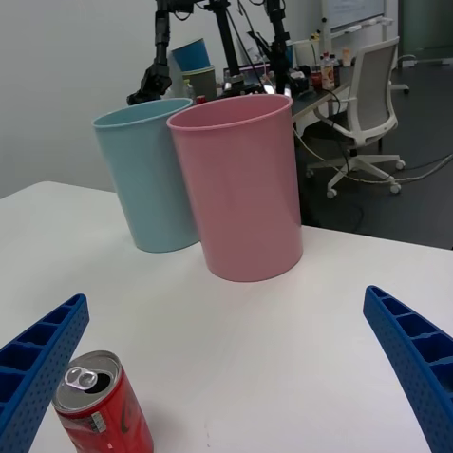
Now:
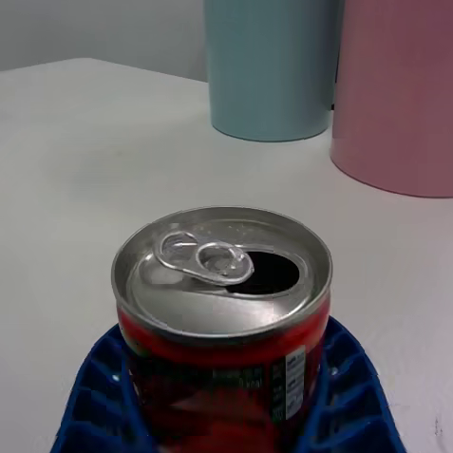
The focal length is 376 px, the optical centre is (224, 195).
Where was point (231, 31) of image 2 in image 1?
[126, 191]
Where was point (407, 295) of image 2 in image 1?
[218, 352]
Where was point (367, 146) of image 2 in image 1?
[213, 256]
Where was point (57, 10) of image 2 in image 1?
[17, 135]
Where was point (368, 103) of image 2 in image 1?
[205, 233]
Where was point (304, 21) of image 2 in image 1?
[169, 179]
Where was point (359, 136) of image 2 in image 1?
[208, 250]
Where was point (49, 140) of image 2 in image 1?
[22, 277]
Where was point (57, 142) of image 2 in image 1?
[27, 278]
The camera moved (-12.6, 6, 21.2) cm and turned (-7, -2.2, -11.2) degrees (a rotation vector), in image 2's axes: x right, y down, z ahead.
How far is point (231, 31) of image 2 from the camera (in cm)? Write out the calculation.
In image 1: (126, 191)
Lens distortion: small
With the camera's turn undone = (126, 191) rotated by (7, 2.2, 11.2) degrees = (147, 128)
Disparity in y = 128 - 31 = 97 px
Pixels from centre = 128 - 195 = -67 px
Depth = (focal length · move down - pixels from centre · move ahead) / disparity = (376 · 6 - (-67) · 21.2) / 97 = (2256 - (-1420.4)) / 97 = 3676.4 / 97 = 37.9 cm
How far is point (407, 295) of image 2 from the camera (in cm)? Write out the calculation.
In image 1: (218, 352)
Lens distortion: small
With the camera's turn undone = (218, 352) rotated by (7, 2.2, 11.2) degrees = (208, 298)
Disparity in x = 208 - 407 = -199 px
Pixels from centre = 208 - 224 = -16 px
Depth = (focal length · move right - pixels from centre · move ahead) / disparity = (376 · (-12.6) - (-16) · 21.2) / (-199) = (-4737.6 - (-339.2)) / (-199) = -4398.4 / (-199) = 22.1 cm
